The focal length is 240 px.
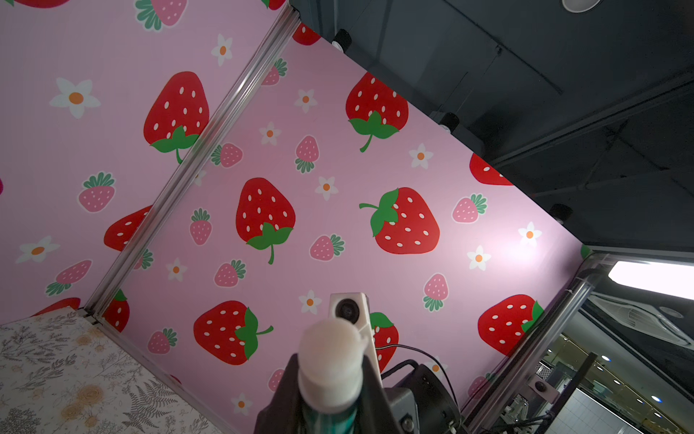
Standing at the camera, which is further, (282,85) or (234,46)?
(282,85)

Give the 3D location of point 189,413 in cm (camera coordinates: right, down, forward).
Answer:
(-35.5, 42.1, 57.7)

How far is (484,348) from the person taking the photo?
63.6 centimetres

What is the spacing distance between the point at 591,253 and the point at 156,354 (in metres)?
1.19

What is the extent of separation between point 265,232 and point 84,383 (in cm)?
46.1

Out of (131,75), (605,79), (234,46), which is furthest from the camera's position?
(605,79)

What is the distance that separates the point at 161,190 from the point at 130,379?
1.399 ft

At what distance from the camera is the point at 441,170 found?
634 millimetres

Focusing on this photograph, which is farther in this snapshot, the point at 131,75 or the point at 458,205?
the point at 458,205

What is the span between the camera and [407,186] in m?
0.64

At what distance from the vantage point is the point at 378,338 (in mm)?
644

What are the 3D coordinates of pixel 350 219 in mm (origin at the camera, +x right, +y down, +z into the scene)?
(31, -13, 644)

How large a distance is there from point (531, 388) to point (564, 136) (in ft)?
7.70

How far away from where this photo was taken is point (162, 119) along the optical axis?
0.52 meters

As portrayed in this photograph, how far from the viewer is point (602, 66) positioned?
6.257 ft

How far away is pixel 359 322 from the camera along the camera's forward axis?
0.21 meters

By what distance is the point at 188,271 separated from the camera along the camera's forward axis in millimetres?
664

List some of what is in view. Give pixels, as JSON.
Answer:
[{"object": "glue stick", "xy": [330, 353]}]
